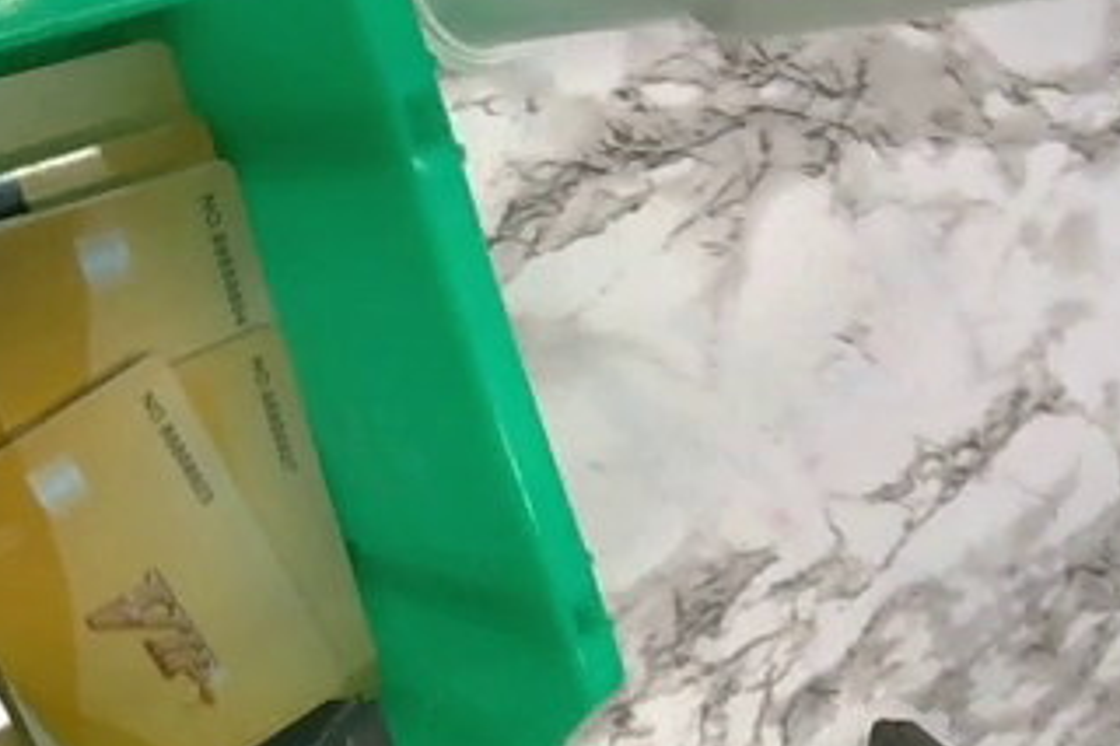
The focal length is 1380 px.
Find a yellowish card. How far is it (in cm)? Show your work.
Pixel: (96, 555)
Edge pixels: (5, 675), (254, 517)
Apparent size = sqrt((254 - 5)**2 + (675 - 517)**2) = 295 px
Real size ~ 5.3 cm
Distance = focal length * real size / apparent size = 1380 * 5.3 / 295 = 24.8 cm
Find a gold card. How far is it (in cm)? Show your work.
Pixel: (75, 292)
Edge pixels: (80, 199), (129, 360)
Apparent size = sqrt((129 - 80)**2 + (360 - 199)**2) = 168 px
Real size ~ 2.8 cm
Distance = focal length * real size / apparent size = 1380 * 2.8 / 168 = 23.0 cm
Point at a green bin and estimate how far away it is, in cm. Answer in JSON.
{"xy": [495, 653], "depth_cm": 26.7}
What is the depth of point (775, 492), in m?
0.38
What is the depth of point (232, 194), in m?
0.25
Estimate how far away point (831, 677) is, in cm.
41.4
